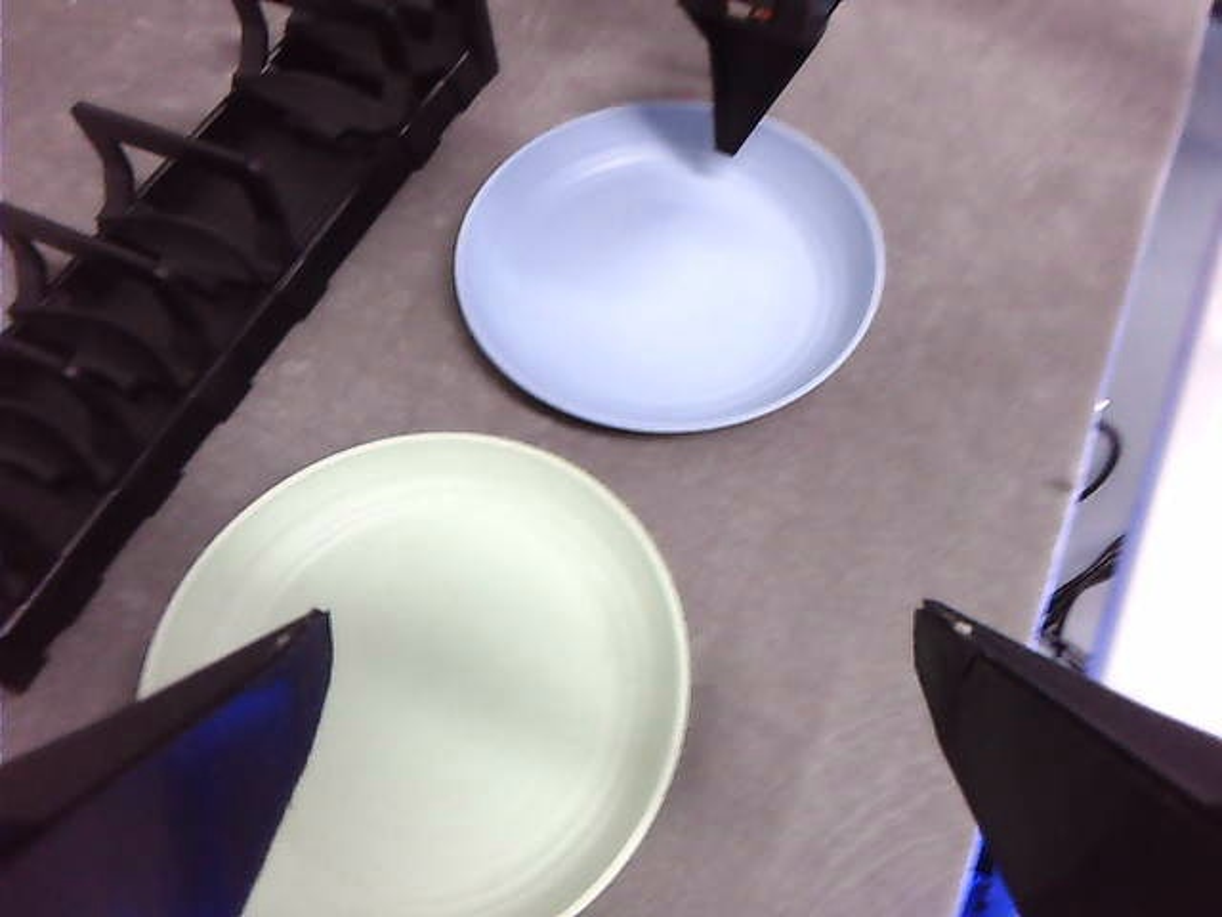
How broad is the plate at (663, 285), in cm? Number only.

20.4

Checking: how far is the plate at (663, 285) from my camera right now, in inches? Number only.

16.9

